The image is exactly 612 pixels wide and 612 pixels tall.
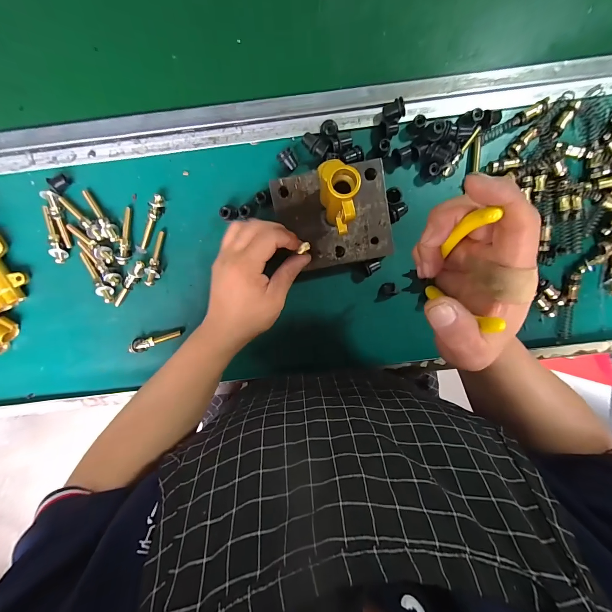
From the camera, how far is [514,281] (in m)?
0.16

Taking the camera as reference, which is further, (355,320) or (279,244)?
(355,320)

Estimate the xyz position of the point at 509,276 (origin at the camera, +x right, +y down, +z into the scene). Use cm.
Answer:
(11.3, -1.6, 16.1)

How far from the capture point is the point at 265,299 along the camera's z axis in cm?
26.9

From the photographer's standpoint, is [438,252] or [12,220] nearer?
[438,252]

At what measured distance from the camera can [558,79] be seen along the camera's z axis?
306mm

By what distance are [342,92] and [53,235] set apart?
0.36m

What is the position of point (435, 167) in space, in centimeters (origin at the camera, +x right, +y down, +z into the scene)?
(13.8, -14.8, 31.0)

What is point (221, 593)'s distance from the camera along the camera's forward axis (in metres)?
0.13

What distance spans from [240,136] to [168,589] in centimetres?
36.4

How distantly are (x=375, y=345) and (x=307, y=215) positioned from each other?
0.17 m

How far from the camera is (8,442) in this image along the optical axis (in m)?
1.26

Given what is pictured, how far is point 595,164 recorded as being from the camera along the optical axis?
0.31m

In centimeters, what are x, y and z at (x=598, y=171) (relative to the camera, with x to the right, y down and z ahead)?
(31.6, -14.6, 31.5)

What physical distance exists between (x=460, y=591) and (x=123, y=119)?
454mm

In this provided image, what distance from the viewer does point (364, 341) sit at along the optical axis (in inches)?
14.11

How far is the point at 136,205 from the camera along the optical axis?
0.33m

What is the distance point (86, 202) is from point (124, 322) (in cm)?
14.1

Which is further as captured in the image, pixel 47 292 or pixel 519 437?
pixel 47 292

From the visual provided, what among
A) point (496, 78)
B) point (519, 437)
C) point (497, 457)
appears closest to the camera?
point (497, 457)

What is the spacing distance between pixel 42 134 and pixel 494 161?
19.17 inches

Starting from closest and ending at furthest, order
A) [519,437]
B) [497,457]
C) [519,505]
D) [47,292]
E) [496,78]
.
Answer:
1. [519,505]
2. [497,457]
3. [519,437]
4. [496,78]
5. [47,292]

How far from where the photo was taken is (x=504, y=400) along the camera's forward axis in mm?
229
